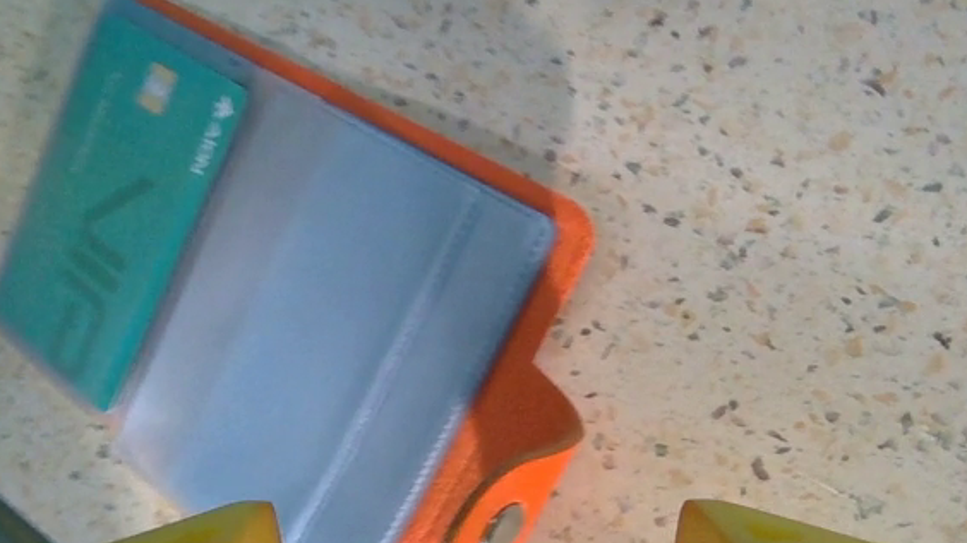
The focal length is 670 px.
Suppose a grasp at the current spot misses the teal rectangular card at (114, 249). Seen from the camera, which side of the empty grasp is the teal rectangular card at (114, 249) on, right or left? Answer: left
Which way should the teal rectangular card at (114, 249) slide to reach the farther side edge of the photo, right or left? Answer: right
